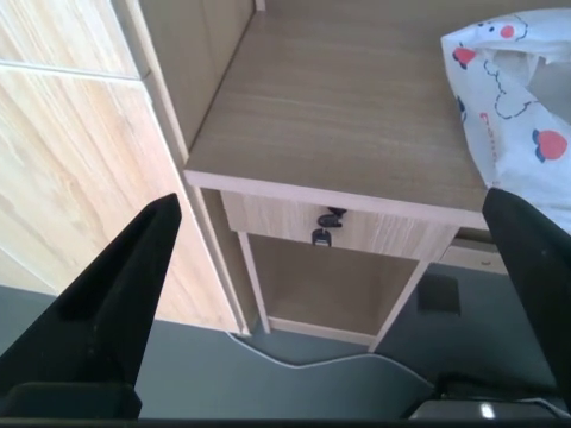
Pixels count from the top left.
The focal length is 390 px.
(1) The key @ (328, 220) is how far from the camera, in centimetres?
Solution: About 45.1 centimetres
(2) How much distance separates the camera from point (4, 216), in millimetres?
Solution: About 653 millimetres
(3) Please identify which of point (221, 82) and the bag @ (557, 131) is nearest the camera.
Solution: The bag @ (557, 131)
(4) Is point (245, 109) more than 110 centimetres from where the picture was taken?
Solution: No
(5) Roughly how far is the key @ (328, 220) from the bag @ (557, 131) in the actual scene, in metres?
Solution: About 0.232 metres
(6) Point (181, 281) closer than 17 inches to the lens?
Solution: No
